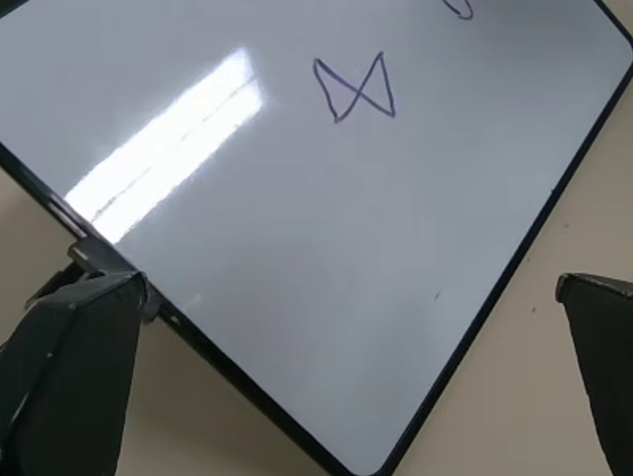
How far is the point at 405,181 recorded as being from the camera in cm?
24.2

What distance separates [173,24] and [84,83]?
0.126ft

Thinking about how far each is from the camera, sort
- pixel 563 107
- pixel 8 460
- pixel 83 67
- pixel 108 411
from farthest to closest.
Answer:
pixel 563 107, pixel 83 67, pixel 108 411, pixel 8 460

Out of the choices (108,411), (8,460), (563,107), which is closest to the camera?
(8,460)

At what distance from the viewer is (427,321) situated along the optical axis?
23.3 centimetres

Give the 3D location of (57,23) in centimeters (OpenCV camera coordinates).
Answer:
(-7.9, -6.5, 18.7)

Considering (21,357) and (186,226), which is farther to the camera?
(186,226)

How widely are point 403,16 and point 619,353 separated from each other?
20.4cm

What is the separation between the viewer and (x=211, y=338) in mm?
194

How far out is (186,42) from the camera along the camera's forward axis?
0.686ft

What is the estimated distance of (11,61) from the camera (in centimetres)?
17.9

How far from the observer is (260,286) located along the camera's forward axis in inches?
8.06

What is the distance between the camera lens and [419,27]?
0.263m

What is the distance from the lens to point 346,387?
0.696 feet

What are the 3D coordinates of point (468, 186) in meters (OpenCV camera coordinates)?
(0.062, -0.021, 0.257)

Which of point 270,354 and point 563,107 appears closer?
point 270,354

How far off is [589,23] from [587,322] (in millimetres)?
274

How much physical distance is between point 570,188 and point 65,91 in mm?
229

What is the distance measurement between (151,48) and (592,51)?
226 millimetres

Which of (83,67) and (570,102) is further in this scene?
(570,102)

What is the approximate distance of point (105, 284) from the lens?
90 mm

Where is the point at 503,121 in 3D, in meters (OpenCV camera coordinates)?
(0.082, -0.051, 0.275)

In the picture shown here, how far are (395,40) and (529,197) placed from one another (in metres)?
0.089
